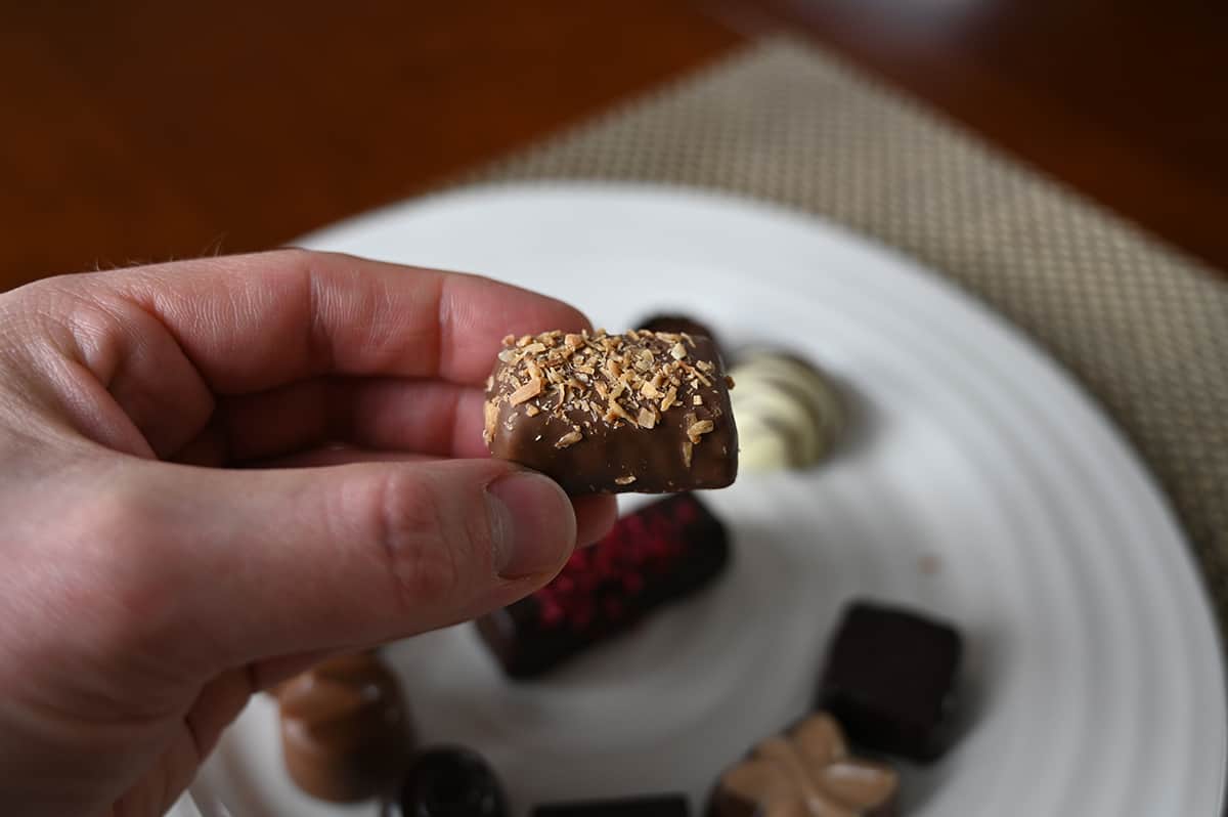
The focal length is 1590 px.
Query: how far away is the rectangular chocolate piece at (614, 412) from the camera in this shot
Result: ~0.192 meters
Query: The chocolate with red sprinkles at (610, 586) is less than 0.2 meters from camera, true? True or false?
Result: false
